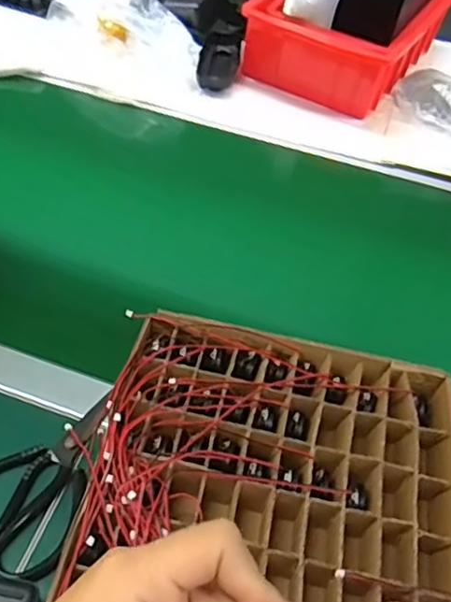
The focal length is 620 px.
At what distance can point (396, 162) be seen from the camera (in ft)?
2.549

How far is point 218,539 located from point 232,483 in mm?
227

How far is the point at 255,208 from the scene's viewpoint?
1.055m

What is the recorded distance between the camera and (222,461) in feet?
1.456

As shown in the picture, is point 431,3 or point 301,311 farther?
point 301,311

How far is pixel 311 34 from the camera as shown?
83.5cm

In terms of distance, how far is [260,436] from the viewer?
45.2 centimetres

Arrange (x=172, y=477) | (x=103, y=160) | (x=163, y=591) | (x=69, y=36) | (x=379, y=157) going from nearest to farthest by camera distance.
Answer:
(x=163, y=591) < (x=172, y=477) < (x=379, y=157) < (x=69, y=36) < (x=103, y=160)

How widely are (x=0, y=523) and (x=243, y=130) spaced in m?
0.575

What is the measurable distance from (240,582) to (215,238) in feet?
2.937

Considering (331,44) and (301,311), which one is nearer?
(331,44)

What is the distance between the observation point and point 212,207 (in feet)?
3.457

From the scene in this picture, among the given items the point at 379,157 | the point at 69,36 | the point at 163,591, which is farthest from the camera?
the point at 69,36

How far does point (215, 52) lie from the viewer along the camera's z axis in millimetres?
898

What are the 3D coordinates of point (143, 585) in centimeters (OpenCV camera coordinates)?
(-2.7, 9.3, 19.5)

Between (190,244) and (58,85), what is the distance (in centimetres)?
34.4

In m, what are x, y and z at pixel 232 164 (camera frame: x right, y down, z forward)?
(0.009, -0.215, 1.027)

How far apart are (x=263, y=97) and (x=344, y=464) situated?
0.559m

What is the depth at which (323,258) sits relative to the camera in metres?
1.066

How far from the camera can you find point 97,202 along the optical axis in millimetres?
1036

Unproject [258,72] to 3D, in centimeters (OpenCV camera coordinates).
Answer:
(4.1, -30.7, 88.3)

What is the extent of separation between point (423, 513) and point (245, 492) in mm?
146
